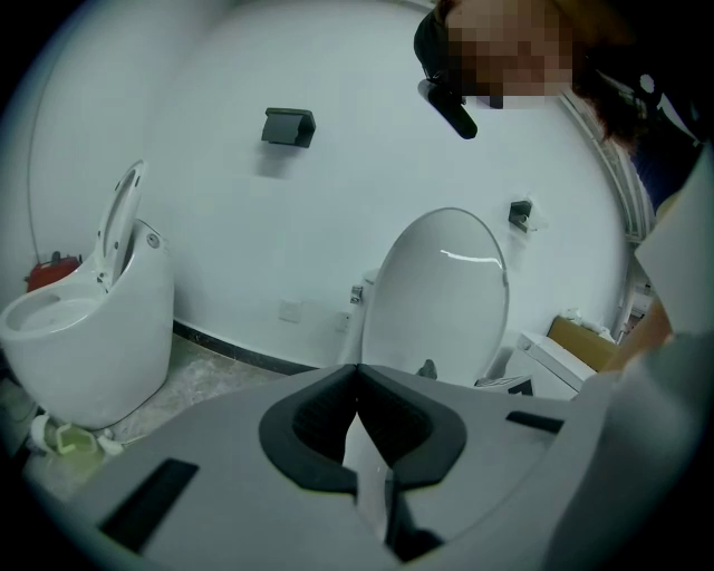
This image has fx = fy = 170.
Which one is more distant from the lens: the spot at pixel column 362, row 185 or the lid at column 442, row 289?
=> the spot at pixel column 362, row 185
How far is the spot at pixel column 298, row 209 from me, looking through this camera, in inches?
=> 24.7 in
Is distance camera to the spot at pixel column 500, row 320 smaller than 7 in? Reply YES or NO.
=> NO
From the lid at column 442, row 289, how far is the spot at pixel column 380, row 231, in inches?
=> 15.3 in
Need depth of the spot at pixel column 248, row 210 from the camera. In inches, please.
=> 24.3 in
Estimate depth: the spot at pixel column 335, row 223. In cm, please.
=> 64.7 cm
